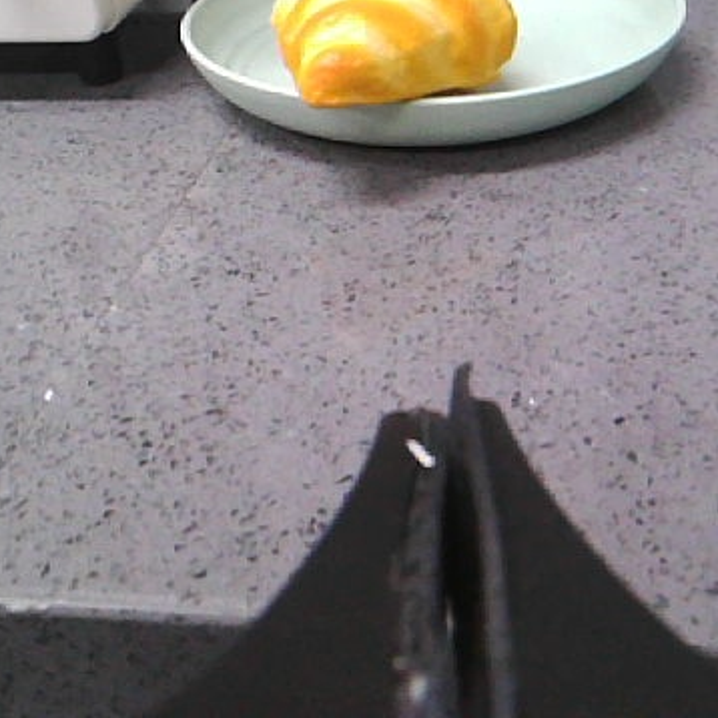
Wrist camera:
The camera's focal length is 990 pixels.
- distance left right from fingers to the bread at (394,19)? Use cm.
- Left by 1.4 centimeters
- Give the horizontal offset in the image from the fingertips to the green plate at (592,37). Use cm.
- Right by 6.4 centimeters
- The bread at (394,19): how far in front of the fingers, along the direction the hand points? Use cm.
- Roughly 20.2 centimeters
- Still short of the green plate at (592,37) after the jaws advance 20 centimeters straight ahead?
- Yep
